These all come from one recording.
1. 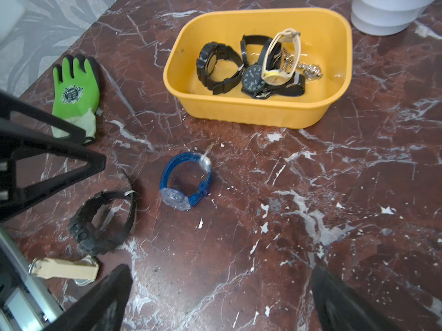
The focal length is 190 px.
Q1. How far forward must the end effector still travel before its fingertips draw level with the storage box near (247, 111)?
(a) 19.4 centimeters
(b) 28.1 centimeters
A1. a

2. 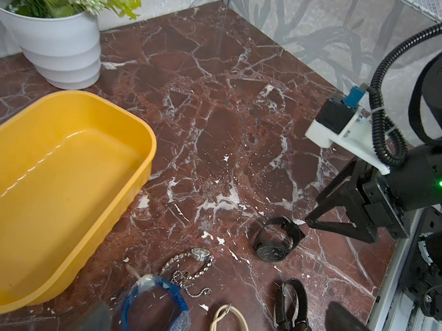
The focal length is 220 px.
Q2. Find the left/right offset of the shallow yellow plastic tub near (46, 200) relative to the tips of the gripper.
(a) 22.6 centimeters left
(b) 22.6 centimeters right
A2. a

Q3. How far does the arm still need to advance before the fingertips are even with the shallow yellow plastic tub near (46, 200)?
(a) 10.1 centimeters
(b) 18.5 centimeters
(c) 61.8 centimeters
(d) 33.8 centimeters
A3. b

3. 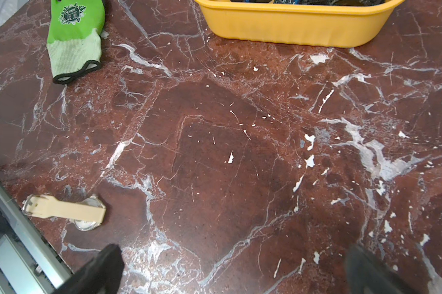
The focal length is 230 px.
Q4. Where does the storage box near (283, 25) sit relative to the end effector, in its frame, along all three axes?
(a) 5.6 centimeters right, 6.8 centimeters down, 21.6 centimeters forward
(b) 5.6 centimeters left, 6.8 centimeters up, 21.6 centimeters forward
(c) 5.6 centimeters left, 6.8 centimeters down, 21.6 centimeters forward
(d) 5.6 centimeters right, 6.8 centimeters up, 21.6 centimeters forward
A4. d

